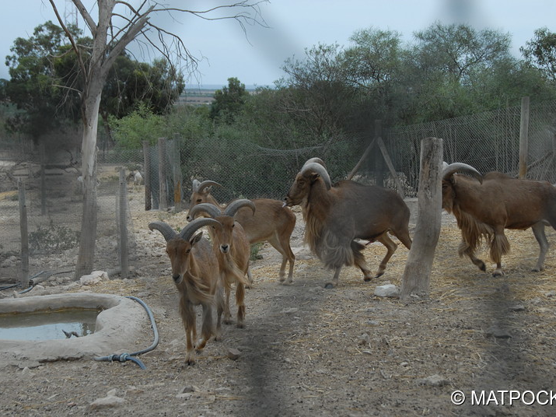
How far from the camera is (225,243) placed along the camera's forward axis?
19.0 feet

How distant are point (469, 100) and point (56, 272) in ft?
33.3

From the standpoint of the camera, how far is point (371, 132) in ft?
47.0

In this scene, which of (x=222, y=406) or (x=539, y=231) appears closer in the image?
(x=222, y=406)

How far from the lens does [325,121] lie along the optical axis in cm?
1515

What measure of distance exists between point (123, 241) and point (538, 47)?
7.22m

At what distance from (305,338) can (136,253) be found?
561 centimetres

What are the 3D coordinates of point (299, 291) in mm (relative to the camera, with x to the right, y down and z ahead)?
(267, 1016, 7396)

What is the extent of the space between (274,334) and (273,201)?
3368mm

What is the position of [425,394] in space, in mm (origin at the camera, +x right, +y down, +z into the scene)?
(925, 1161, 3766)

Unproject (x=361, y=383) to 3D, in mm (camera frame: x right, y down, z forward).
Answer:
(564, 1177, 4042)

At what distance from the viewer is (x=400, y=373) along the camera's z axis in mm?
4157

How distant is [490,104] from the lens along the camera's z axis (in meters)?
14.3

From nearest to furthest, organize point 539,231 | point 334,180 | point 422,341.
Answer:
point 422,341
point 539,231
point 334,180

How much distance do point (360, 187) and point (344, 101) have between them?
6900mm

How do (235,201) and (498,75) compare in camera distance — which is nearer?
(235,201)

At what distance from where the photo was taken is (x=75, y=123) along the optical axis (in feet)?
60.2

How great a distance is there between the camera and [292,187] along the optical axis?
7.81m

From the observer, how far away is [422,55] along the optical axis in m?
6.55

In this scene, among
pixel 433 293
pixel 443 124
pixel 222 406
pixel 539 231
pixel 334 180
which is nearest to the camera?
pixel 222 406

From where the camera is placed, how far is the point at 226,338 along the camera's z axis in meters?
5.69

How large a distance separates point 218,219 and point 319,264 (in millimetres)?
3451

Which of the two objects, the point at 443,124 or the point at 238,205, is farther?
the point at 443,124
